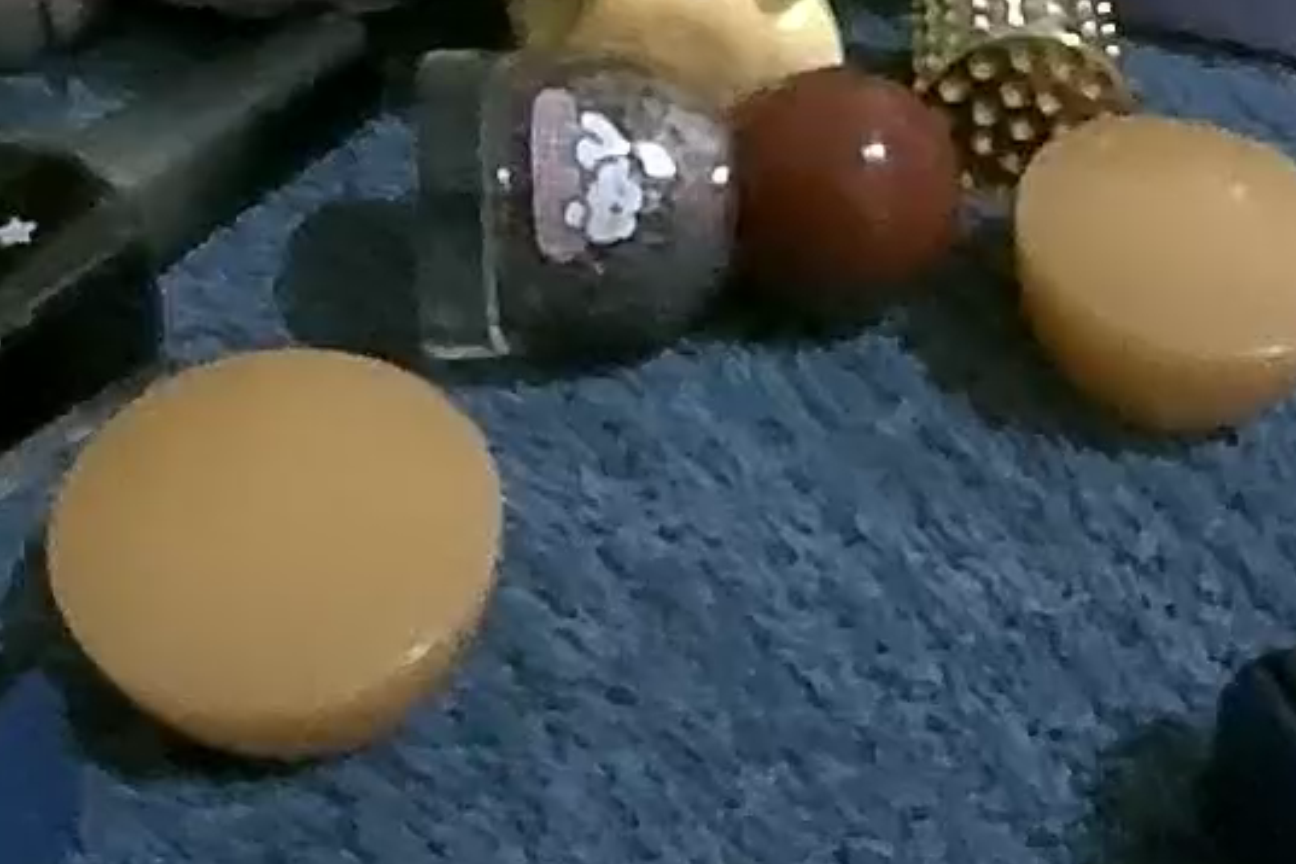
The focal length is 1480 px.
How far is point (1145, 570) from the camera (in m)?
0.132
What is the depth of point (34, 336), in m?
0.133
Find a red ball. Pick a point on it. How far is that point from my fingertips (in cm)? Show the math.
Where the fingertips would meet: at (654, 662), depth ≈ 12.9 cm
Red ball: at (850, 187), depth ≈ 14.6 cm
Forward = object depth - fingertip depth = 14.6 - 12.9 = 1.7 cm
Right of the fingertips ≈ 2.0 cm
Down from the fingertips ≈ -4.3 cm
Total distance = √(forward² + right² + down²) = √(1.7² + 2.0² + (-4.3)²) = 5.0 cm
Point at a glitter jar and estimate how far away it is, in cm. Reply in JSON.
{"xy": [594, 206], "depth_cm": 13.7}
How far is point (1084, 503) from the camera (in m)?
0.139
